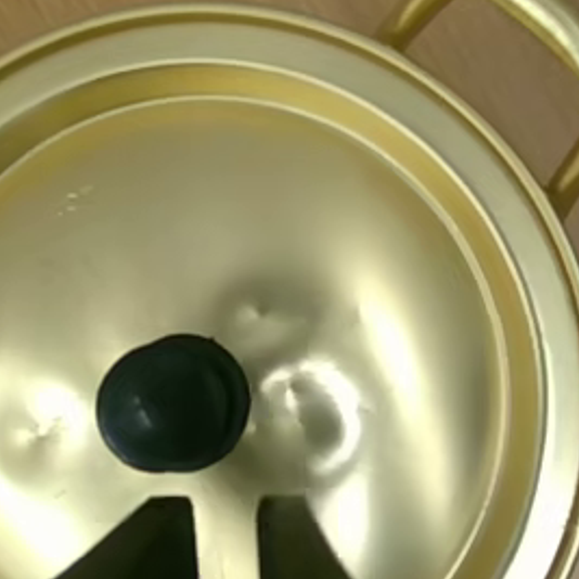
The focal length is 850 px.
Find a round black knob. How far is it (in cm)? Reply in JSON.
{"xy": [176, 400], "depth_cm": 14.2}
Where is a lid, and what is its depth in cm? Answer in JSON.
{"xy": [204, 254], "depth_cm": 17.0}
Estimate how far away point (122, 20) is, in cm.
17.5
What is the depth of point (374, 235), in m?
0.168
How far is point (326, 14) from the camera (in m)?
0.252
